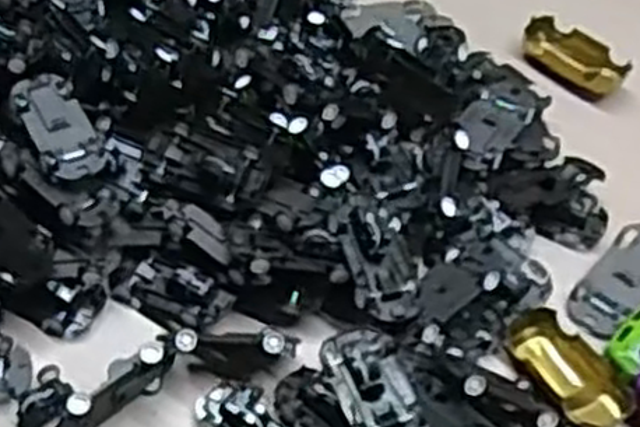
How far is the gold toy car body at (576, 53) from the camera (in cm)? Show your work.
Edge pixels: (524, 27), (621, 87)
Actual span ≈ 6.8 cm
Span in the image = sqrt((621 - 524)^2 + (87 - 27)^2) = 114 px
Focal length ≈ 1020 px
Depth = focal length * actual span / span in the image = 1020 * 6.8 / 114 = 60.8 cm
